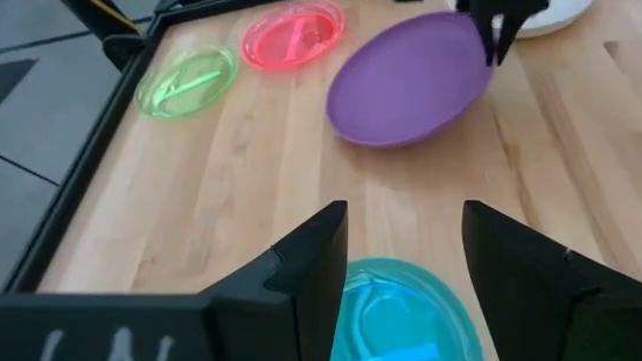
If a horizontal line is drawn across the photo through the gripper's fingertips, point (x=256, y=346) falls below it.
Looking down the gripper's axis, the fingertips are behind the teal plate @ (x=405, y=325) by 14 centimeters.
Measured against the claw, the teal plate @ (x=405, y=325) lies right.
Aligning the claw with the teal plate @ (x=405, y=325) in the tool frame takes 2 centimeters right and 17 centimeters down.
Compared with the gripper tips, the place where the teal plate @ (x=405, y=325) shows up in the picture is lower.
